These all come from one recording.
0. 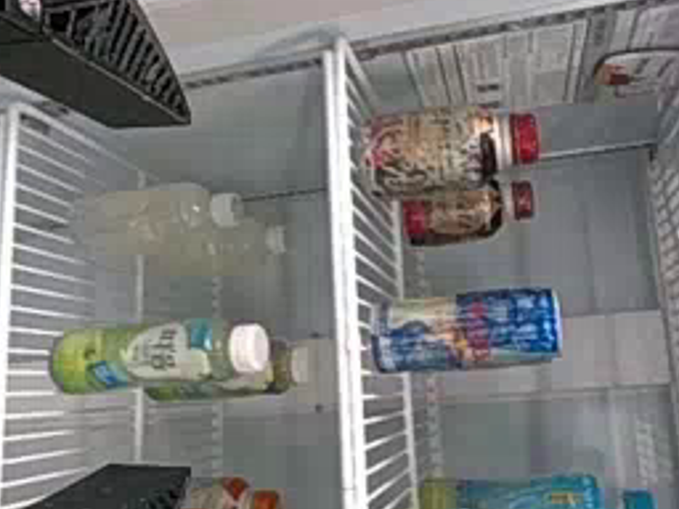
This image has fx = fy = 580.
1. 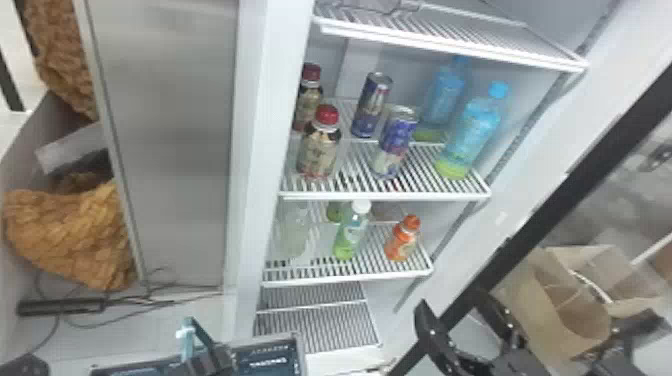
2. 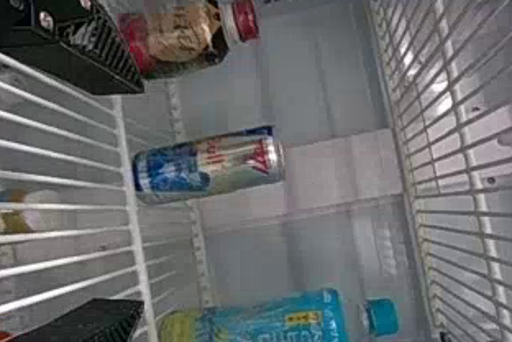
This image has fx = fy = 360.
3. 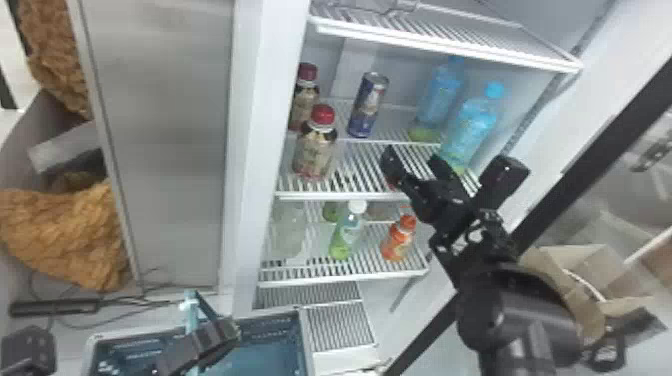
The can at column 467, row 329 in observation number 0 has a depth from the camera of 397 mm.
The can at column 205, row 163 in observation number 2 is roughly 49 mm across.
